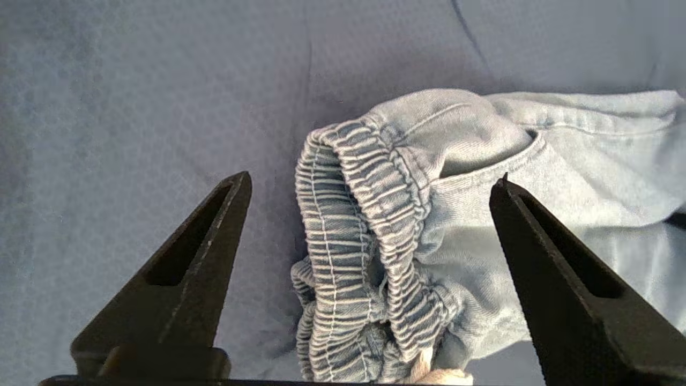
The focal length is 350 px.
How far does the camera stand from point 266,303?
25.1 cm

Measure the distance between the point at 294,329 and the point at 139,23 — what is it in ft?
0.76

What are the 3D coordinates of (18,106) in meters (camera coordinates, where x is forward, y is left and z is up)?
(0.201, 0.188, 0.053)

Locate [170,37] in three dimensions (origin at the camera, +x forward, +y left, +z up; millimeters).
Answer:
(221, 109, 102)

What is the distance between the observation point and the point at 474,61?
30.5 cm

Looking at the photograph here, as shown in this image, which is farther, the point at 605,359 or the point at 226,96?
the point at 226,96

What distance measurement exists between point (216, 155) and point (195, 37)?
0.256 feet

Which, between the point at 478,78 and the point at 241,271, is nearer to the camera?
the point at 241,271

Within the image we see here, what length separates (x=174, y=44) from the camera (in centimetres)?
22.2

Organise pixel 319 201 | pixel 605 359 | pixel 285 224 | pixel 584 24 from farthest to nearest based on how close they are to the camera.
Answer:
pixel 584 24 → pixel 285 224 → pixel 319 201 → pixel 605 359

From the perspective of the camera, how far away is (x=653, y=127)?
34.2 centimetres

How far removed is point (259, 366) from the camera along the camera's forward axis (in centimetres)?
25.5

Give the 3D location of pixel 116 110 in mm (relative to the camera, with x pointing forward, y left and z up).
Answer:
(212, 138, 53)

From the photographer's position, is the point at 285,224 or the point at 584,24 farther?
the point at 584,24

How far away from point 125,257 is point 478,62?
0.32 metres

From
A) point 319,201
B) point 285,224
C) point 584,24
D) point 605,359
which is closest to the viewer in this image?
point 605,359

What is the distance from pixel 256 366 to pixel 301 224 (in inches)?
4.35

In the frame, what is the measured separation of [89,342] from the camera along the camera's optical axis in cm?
6.4

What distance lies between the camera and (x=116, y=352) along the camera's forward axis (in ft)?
0.20

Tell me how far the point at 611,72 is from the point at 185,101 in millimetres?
421

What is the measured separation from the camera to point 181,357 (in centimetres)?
6.2

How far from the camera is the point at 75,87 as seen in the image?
20.6cm

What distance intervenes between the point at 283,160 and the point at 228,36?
0.09 metres
